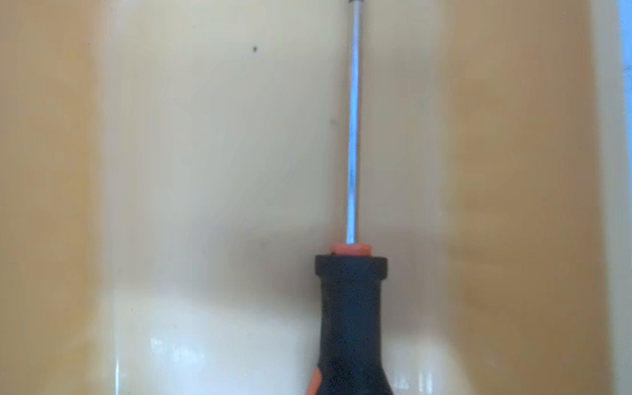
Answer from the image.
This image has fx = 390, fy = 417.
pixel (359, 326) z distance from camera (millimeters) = 132
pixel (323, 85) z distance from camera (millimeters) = 158
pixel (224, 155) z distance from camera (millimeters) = 155
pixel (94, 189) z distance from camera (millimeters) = 145
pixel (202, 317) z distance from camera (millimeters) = 151
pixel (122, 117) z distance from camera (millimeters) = 151
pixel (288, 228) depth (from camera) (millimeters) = 156
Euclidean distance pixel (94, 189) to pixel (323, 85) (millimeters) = 103
